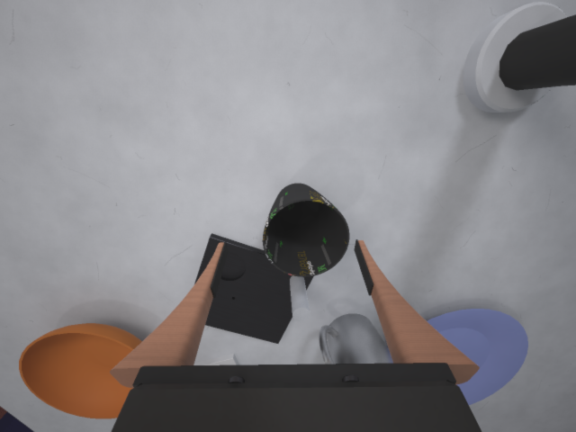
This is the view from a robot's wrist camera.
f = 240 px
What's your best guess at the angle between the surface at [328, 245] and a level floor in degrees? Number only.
84
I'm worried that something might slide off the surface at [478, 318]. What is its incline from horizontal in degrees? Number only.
13
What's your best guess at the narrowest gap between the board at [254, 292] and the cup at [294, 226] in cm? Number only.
5
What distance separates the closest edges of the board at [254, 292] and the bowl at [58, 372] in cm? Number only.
6
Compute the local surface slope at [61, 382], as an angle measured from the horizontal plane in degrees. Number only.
50
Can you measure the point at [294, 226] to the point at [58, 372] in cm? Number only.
41
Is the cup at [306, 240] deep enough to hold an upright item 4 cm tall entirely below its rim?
Yes.
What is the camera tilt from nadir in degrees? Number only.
22
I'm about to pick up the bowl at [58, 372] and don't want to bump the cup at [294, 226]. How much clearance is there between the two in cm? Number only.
24
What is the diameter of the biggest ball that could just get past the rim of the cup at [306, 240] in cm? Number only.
7
